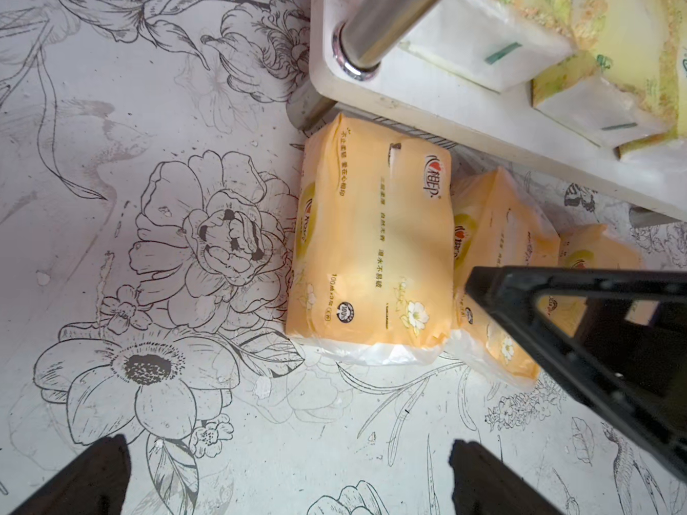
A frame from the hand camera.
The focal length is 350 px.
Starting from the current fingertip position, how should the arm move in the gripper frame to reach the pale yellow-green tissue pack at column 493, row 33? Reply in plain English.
It's 0.104 m to the right, 0.107 m up and 0.146 m forward.
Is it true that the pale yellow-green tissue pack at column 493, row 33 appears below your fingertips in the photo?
No.
